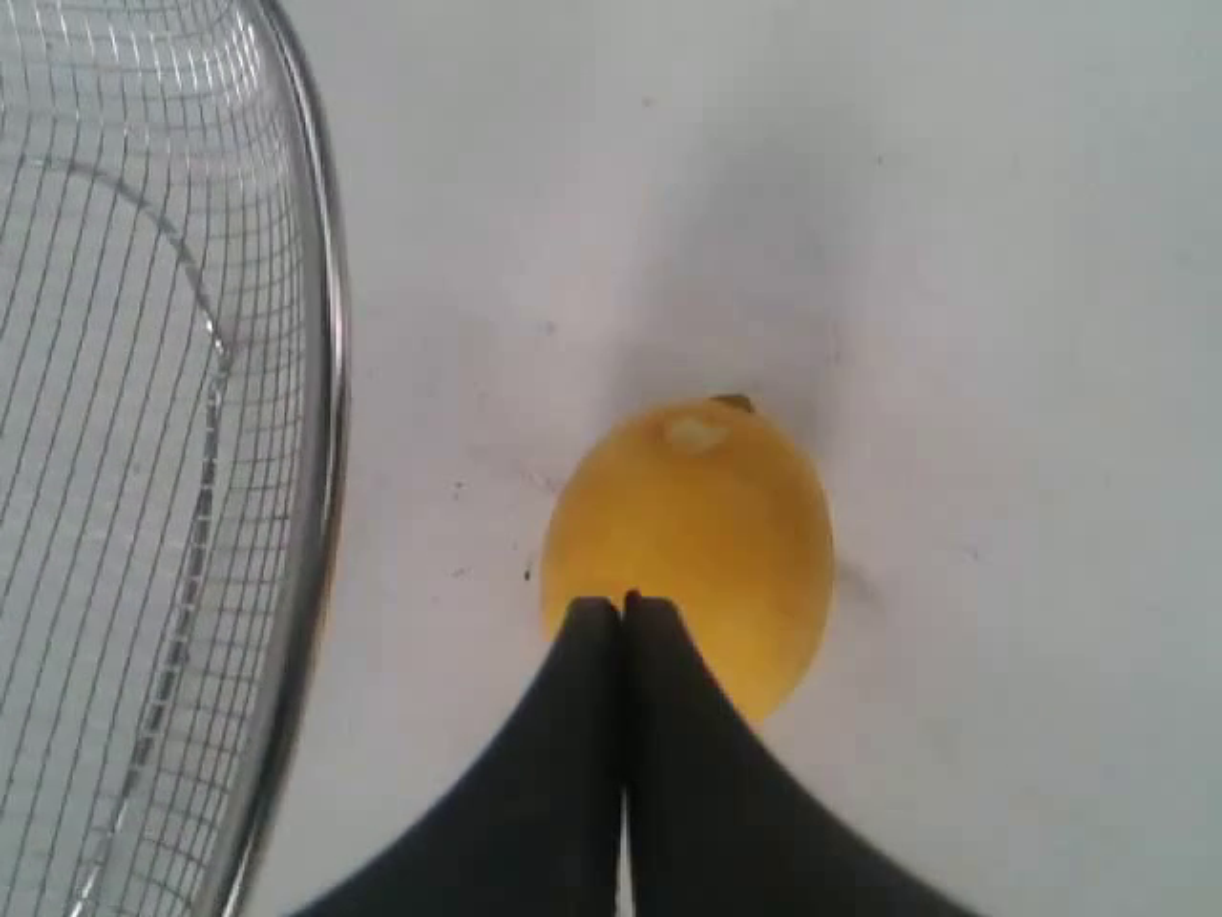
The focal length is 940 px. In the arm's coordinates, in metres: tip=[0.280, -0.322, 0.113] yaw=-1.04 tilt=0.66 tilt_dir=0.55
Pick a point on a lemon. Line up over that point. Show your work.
Lemon: at (695, 526)
Going straight down, the gripper lands at: (620, 686)
Error right in the picture ≈ 0.013 m
Error up in the picture ≈ 0.024 m
Picture right, in the arm's axes = (cos(yaw), sin(yaw)) = (cos(-1.04), sin(-1.04)) = (0.506, -0.862)
Picture up, in the arm's axes = (-sin(yaw), cos(yaw)) = (0.862, 0.506)
Move = error right × picture right + error up × picture up = 0.013 × (0.506, -0.862) + 0.024 × (0.862, 0.506) = (0.027, 0.001) m
New position = tip + move = (0.280, -0.322) + (0.027, 0.001) = (0.307, -0.321) m
Length of the move = √(0.027² + 0.001²) = 0.027 m
Lined up before moving (within 0.02 m)? 0.027 ≥ 0.02, so no
